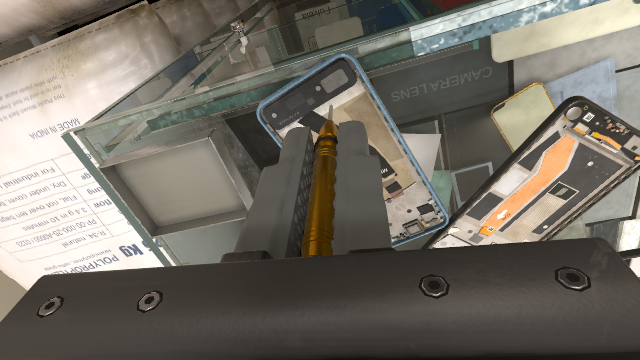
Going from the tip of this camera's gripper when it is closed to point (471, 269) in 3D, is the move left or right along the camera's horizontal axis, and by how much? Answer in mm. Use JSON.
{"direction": "right", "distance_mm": 22}

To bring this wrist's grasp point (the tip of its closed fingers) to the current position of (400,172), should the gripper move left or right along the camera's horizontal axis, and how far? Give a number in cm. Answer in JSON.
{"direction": "right", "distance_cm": 5.3}

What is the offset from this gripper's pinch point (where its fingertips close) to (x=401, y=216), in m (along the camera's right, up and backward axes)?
(0.058, -0.043, -0.118)

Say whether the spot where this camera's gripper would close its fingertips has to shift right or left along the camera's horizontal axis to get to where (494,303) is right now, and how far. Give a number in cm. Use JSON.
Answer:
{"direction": "right", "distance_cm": 2.3}

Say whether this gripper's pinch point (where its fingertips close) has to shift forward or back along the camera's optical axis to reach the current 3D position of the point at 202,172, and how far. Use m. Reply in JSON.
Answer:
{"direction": "forward", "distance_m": 0.109}

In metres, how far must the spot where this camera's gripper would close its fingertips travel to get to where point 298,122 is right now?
0.083

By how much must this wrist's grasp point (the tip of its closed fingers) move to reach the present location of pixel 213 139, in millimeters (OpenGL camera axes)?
(-73, 11, -82)

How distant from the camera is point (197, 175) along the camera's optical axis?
0.263 metres

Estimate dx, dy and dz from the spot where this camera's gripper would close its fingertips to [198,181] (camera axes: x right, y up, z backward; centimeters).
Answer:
(-9.4, -1.6, -11.4)

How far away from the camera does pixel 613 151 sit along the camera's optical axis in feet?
0.741

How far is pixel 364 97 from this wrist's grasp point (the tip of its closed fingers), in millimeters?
79

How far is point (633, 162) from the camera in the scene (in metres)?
0.232

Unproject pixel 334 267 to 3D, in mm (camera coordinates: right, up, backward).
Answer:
(3, -16, -65)

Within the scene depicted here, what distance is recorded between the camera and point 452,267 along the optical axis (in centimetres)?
6.0

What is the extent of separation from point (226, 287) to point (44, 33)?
114.3 cm

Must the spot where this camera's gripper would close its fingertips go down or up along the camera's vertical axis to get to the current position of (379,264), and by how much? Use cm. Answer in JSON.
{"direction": "down", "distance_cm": 3.0}

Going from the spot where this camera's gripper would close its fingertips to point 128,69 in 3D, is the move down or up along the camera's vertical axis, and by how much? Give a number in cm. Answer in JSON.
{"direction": "up", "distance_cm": 11.4}

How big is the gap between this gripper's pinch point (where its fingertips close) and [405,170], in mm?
110

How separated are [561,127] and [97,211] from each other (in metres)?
0.545

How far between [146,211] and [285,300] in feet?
0.858
